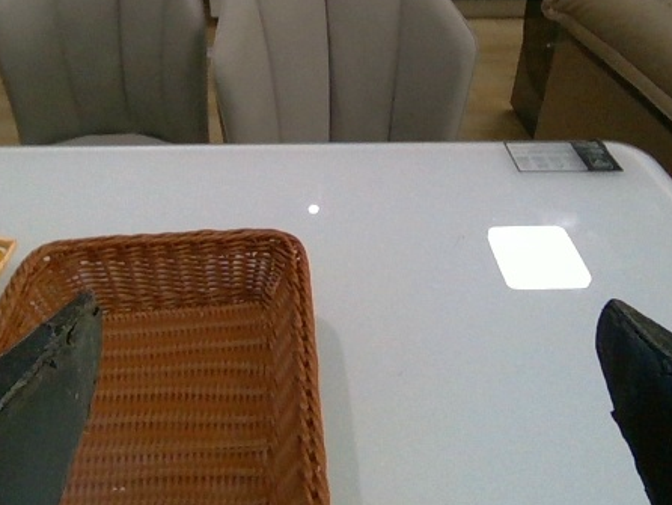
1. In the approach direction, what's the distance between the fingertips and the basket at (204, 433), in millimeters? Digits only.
208
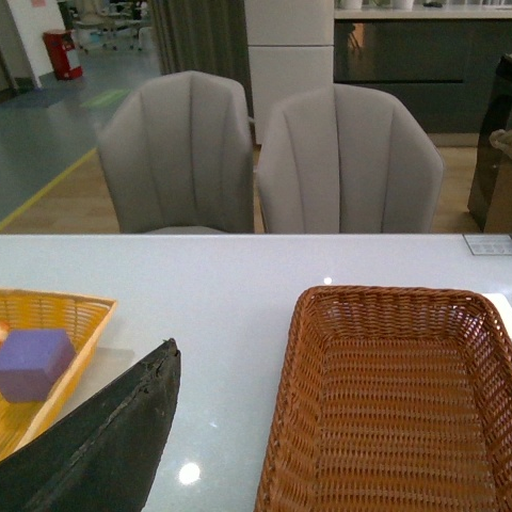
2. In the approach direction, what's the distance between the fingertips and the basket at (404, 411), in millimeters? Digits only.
254
